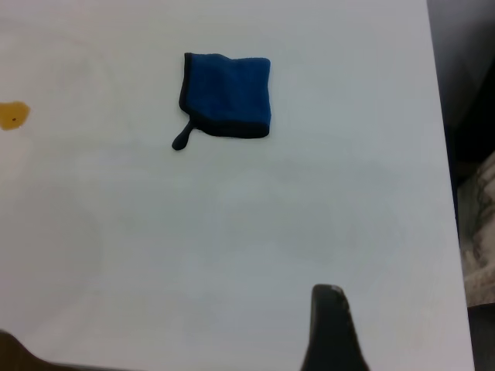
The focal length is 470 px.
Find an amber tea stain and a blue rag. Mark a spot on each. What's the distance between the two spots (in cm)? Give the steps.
Amber tea stain: pixel (14, 112), depth ≈ 58.3 cm
Blue rag: pixel (224, 100), depth ≈ 57.7 cm
Offset across the image ≈ 25.9 cm
Depth offset = 58.3 − 57.7 = 0.6 cm
Straight-line distance = √(offset across the image² + depth offset²) = √(25.9² + 0.6²) = 25.9 cm
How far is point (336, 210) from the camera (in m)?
0.520
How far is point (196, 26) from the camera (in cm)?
65.1
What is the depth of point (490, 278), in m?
0.651
